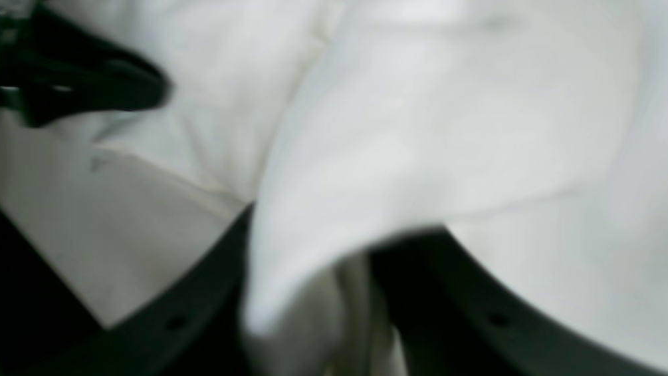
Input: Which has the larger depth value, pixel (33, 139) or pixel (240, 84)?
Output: pixel (33, 139)
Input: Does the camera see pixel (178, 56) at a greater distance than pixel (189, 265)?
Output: yes
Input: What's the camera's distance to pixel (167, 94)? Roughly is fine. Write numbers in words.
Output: eleven inches
